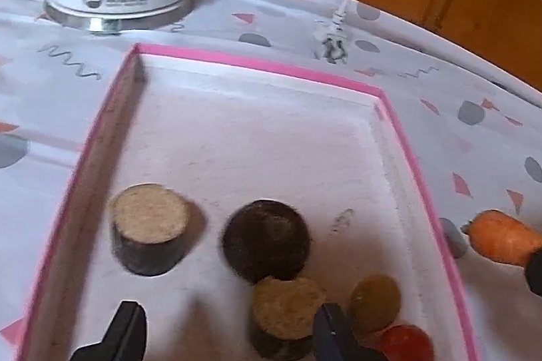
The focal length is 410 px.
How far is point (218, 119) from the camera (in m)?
0.27
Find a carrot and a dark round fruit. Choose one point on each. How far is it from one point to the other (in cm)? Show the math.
Carrot: at (503, 238), depth ≈ 14.0 cm
Dark round fruit: at (266, 238), depth ≈ 18.4 cm
Offset across the image ≈ 9.5 cm
Depth offset = 18.4 − 14.0 = 4.4 cm
Total distance = √(offset across the image² + depth offset²) = √(9.5² + 4.4²) = 10.5 cm
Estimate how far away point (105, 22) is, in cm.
33.0
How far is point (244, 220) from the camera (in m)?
0.19
